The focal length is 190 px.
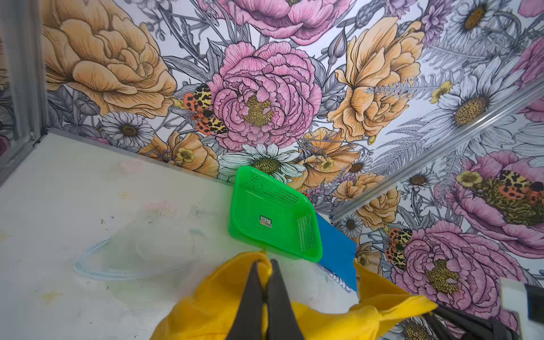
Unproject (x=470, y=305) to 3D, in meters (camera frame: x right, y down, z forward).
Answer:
(0.650, 0.419, 0.606)

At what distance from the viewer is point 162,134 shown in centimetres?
58.1

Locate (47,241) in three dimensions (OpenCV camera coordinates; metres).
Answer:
(-0.426, 0.143, 0.373)

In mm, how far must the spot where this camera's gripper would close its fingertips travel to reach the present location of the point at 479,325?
375

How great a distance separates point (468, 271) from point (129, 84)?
1.14 m

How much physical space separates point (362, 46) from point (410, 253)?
0.76 meters

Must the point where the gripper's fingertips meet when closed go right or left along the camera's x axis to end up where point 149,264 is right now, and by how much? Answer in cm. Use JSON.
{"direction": "left", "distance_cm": 27.0}

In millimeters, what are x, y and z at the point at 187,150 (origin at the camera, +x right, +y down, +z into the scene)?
(-257, -41, 635)

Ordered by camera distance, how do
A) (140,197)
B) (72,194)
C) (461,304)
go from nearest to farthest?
(72,194) → (140,197) → (461,304)

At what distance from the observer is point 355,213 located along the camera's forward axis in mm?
1002

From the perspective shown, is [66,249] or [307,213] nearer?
[66,249]

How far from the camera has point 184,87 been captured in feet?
1.62

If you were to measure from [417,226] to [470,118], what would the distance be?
42.0 centimetres

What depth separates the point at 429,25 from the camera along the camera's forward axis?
47.0 cm

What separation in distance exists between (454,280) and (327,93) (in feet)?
2.40

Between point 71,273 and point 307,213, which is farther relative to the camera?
point 307,213

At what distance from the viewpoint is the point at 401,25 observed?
1.511 ft

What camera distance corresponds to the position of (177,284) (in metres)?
0.46

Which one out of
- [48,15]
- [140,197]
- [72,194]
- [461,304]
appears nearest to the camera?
[48,15]

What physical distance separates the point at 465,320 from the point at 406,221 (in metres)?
0.62

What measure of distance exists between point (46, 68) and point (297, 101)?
1.967 ft

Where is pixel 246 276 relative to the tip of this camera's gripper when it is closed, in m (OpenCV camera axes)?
(-0.015, 0.041, 0.072)

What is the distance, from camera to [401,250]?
2.598 feet

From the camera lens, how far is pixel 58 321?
326 millimetres

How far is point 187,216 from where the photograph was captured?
0.57 metres

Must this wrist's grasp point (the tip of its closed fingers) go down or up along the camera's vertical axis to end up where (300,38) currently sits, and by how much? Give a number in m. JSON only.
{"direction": "up", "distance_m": 0.326}

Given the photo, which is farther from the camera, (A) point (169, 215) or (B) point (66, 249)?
(A) point (169, 215)
